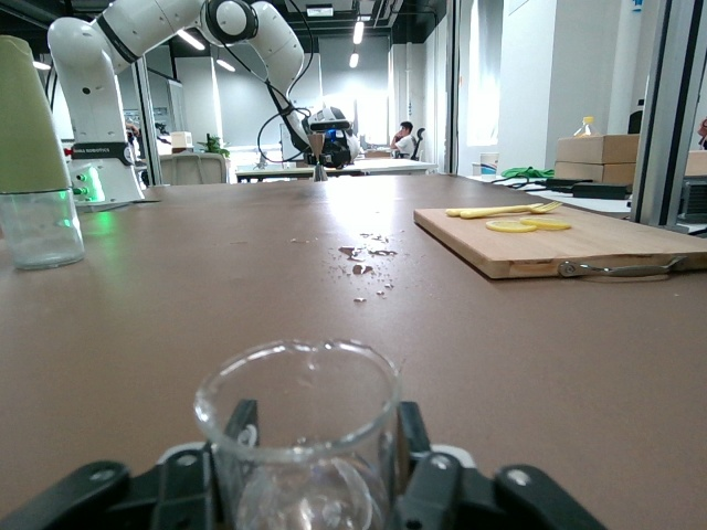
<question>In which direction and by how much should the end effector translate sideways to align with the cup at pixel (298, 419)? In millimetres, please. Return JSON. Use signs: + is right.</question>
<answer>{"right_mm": -10}</answer>
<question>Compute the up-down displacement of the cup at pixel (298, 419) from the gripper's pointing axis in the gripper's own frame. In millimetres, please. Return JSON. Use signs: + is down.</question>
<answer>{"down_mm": -4}</answer>
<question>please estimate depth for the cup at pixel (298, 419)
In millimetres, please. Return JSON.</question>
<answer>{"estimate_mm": 158}</answer>
